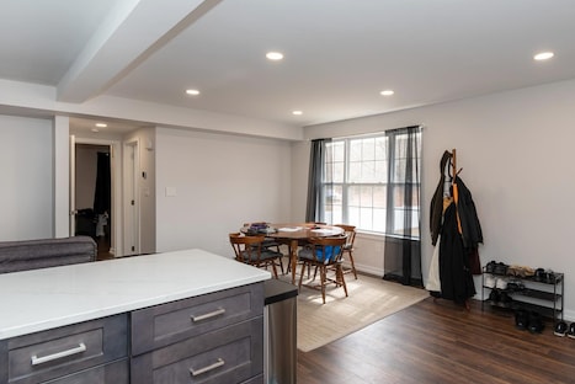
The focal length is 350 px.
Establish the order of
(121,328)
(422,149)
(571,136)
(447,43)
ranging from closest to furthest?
(121,328) < (447,43) < (571,136) < (422,149)

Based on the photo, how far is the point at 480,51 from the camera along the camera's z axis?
8.86 ft

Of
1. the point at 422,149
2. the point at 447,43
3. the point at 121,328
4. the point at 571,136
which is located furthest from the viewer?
the point at 422,149

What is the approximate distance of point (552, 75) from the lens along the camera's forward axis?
318 centimetres

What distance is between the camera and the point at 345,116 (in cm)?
536

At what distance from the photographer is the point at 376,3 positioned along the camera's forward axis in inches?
83.0

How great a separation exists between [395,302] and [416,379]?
1.63 m

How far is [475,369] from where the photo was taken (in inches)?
94.5

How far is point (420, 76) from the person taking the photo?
11.1 ft

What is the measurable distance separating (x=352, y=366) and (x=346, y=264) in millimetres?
3065

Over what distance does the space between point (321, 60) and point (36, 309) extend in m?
2.63

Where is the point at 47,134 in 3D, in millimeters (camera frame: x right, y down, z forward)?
(-2989, -703, 4877)

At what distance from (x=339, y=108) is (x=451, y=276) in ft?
8.57

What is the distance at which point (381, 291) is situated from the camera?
14.2ft

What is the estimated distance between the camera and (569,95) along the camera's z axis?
10.7 ft

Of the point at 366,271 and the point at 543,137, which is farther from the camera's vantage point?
the point at 366,271

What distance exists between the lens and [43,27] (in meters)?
2.75

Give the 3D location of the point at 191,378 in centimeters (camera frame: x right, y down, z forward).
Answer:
(-41, 81, 153)

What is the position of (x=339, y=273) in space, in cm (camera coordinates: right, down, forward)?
(67, 103, 432)

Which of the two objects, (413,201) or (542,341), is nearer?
(542,341)

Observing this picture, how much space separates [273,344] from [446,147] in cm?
350

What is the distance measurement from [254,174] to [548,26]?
4.75m

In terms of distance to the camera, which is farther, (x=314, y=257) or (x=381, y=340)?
(x=314, y=257)
